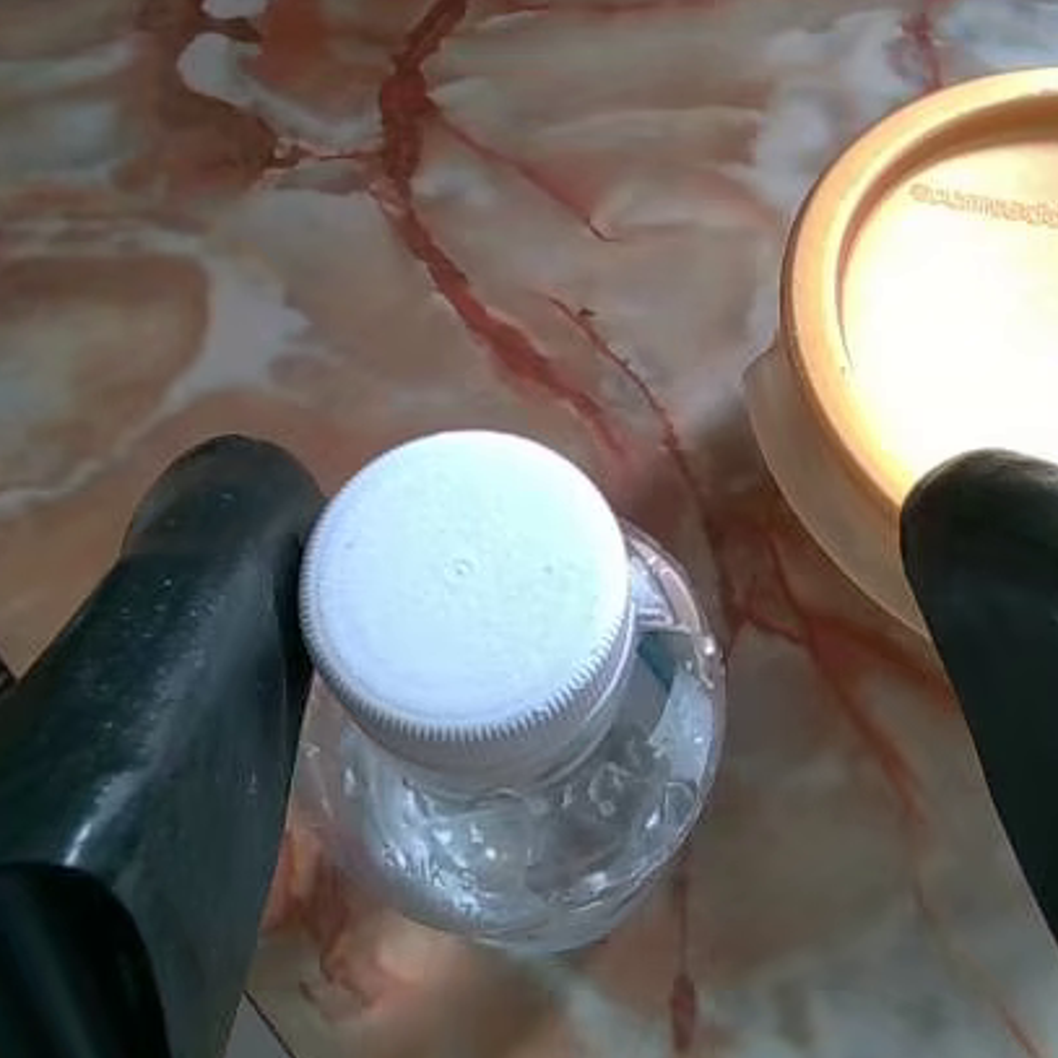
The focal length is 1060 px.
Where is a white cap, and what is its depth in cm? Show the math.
Pixel: (464, 578)
Edge pixels: (355, 719), (592, 482)
Size in the image = sqrt((592 - 355)^2 + (719 - 482)^2) = 335 px
Physical size: about 2.8 cm
Distance from the camera = focal length * physical size / size in the image = 1060 * 2.8 / 335 = 8.9 cm
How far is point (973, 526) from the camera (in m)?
0.090
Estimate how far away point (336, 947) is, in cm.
20.4
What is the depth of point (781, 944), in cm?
19.9
